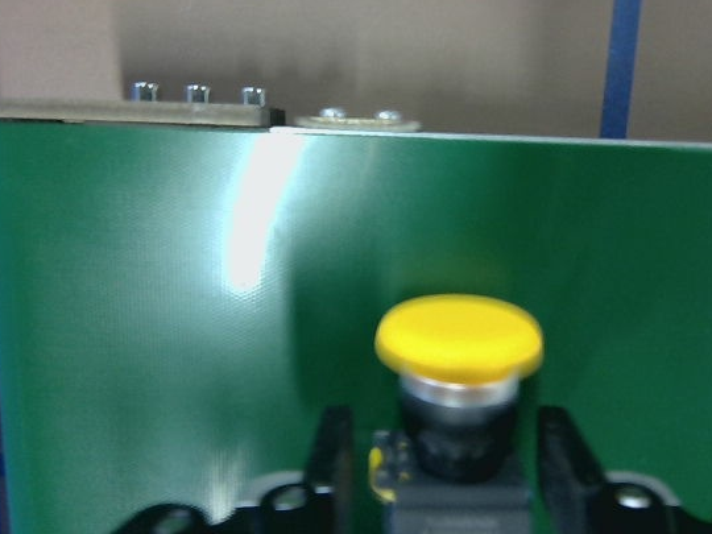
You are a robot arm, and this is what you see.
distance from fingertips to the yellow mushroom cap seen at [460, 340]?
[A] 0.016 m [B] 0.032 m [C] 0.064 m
B
